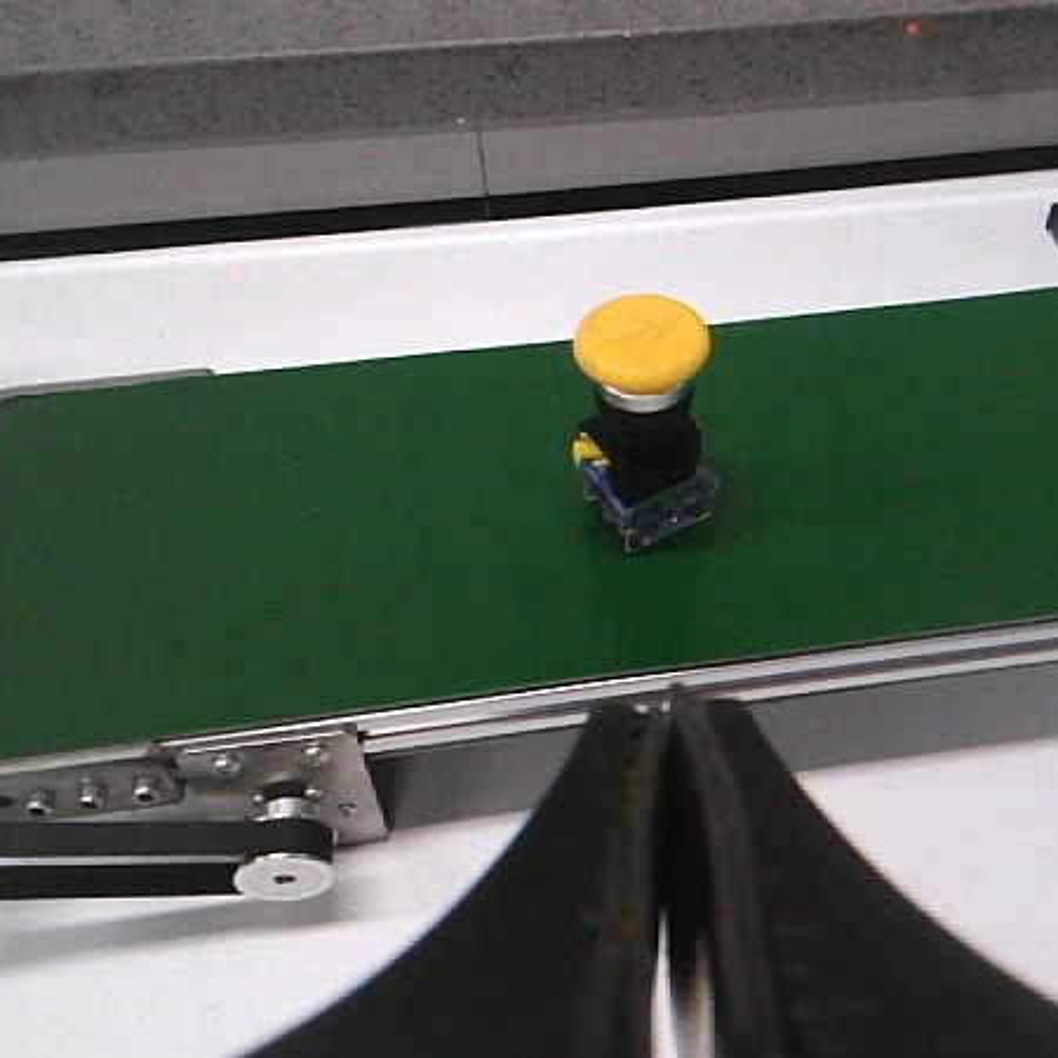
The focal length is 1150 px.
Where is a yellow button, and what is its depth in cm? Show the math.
Pixel: (640, 342)
Endpoints: (574, 344), (708, 344)
Span in pixels = 708 - 574 = 134 px
Physical span ≈ 3.6 cm
Depth = focal length * physical span / span in pixels = 1150 * 3.6 / 134 = 30.9 cm
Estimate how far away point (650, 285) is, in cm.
56.1
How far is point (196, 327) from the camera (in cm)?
53.9
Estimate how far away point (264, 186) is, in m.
0.569
